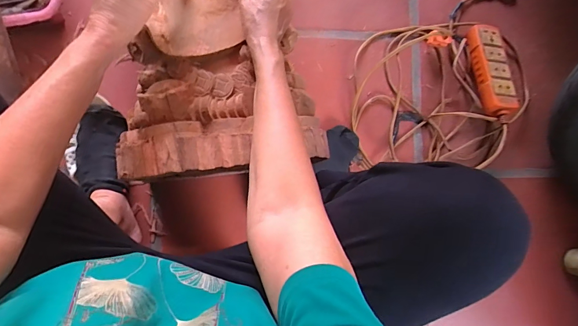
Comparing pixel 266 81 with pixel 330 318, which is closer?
pixel 330 318

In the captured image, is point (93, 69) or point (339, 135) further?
point (339, 135)

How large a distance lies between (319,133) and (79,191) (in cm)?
31.2

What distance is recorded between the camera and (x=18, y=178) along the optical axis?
1.006ft

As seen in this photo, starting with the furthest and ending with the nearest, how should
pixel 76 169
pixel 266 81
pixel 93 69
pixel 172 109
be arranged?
1. pixel 76 169
2. pixel 172 109
3. pixel 266 81
4. pixel 93 69

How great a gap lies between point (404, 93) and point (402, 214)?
0.46 m

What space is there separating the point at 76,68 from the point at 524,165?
780 millimetres

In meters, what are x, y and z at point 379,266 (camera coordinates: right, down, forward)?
(0.079, 0.091, 0.310)

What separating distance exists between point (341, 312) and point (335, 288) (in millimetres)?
18

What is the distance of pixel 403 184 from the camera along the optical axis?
1.025 feet

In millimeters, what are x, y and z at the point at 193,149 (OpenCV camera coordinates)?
(-121, -17, 445)

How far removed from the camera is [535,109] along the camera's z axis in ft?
2.29

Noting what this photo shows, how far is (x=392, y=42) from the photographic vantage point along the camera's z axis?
27.76 inches

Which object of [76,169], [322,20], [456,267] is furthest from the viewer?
[322,20]

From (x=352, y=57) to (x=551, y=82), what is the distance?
0.41 meters

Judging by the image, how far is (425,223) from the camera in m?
0.30

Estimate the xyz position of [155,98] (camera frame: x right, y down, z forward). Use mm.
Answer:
(-175, -84, 464)

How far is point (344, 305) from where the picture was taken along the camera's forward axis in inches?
10.04

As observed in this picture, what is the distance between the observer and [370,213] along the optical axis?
0.32 metres

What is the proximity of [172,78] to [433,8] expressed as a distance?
1.902 ft

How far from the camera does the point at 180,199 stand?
0.65 m

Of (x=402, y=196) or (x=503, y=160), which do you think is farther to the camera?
(x=503, y=160)

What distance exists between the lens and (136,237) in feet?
1.94
